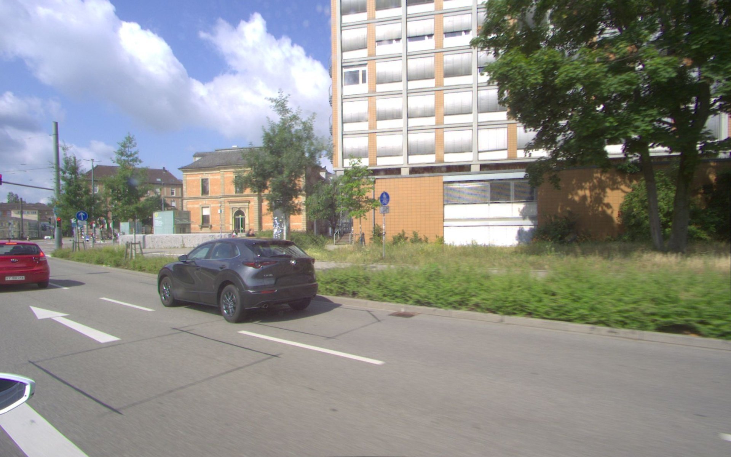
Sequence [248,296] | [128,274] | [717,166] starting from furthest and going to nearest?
[717,166] → [128,274] → [248,296]

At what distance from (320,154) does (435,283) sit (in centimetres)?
516

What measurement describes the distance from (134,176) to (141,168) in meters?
0.57

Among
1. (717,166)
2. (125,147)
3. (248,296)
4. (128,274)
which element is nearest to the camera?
(248,296)

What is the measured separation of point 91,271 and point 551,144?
64.2ft

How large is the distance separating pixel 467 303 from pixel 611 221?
19500mm

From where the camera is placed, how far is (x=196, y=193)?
56.8 m

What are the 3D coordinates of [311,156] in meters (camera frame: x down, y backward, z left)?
(-2.13, -10.52, 1.54)

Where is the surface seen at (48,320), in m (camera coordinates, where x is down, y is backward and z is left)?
(1.50, -6.90, 5.86)

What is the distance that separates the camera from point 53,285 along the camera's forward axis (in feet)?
39.4

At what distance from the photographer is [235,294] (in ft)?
22.2

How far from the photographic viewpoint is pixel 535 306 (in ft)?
21.3

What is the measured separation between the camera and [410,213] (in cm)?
2559

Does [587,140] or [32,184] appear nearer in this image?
[587,140]

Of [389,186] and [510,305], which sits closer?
[510,305]

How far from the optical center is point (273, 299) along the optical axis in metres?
6.49

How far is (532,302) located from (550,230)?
17340 mm

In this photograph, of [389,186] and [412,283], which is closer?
[412,283]

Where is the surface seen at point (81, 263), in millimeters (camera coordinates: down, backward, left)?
(1502, -20649, 15715)

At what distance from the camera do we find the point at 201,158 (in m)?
58.6

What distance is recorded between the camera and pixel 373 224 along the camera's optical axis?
1031 inches

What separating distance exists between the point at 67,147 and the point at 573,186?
1311 inches

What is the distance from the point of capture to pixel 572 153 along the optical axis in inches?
566
